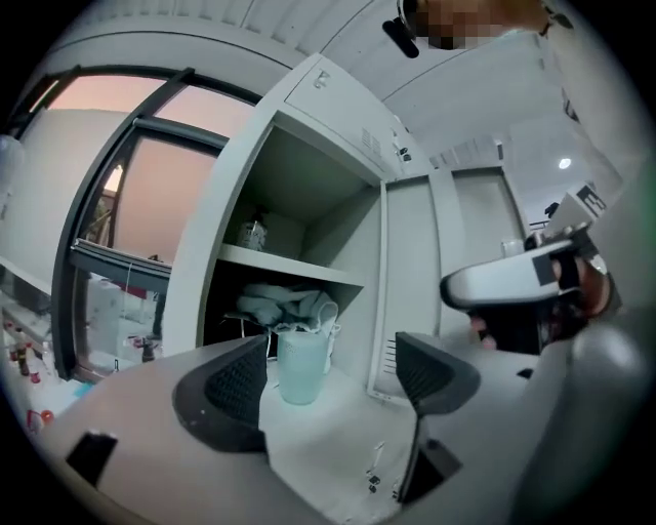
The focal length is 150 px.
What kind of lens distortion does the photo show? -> Strong fisheye curvature, dark corners
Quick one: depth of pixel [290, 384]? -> 18.2 centimeters
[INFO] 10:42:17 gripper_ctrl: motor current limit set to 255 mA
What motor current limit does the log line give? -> The motor current limit was set to 255 mA.
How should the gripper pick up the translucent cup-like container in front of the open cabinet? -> Grip its sides gently, keeping it upright
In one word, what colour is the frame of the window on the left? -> Black
